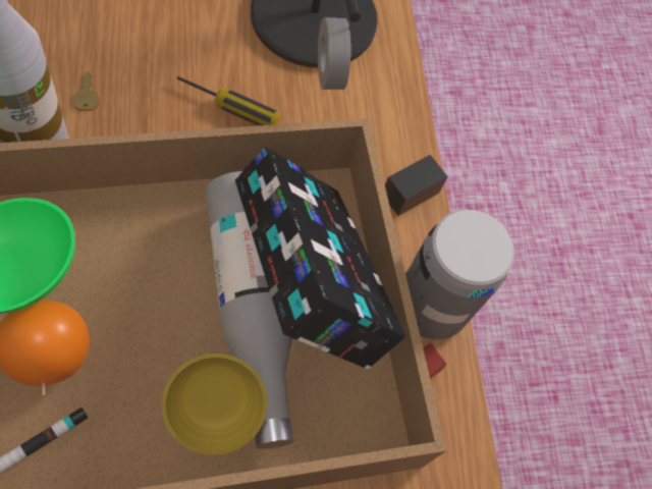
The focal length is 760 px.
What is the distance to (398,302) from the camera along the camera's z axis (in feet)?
2.053

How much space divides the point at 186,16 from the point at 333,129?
24.3 cm

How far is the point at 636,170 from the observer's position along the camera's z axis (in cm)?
185.6

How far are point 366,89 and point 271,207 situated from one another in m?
0.256

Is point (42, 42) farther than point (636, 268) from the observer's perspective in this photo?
No

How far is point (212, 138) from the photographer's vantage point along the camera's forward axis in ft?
2.168

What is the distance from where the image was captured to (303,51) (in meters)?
0.791

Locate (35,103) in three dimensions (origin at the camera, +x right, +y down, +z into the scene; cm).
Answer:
(-24.0, -11.6, 62.5)

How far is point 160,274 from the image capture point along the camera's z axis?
0.673 metres

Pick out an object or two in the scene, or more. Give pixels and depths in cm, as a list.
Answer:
- screwdriver (240,106): 74.3 cm
- key (87,96): 74.3 cm
- bottle (249,307): 60.9 cm

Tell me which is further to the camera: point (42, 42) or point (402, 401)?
point (42, 42)

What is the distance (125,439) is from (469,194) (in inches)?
50.48

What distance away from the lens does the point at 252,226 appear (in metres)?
0.607

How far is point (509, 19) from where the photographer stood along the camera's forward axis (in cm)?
201.8

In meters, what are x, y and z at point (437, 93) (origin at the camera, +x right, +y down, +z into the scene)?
(0.276, -0.374, 1.876)

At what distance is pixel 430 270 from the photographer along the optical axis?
0.592 metres

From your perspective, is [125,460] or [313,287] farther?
[125,460]

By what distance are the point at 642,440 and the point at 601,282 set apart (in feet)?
1.152
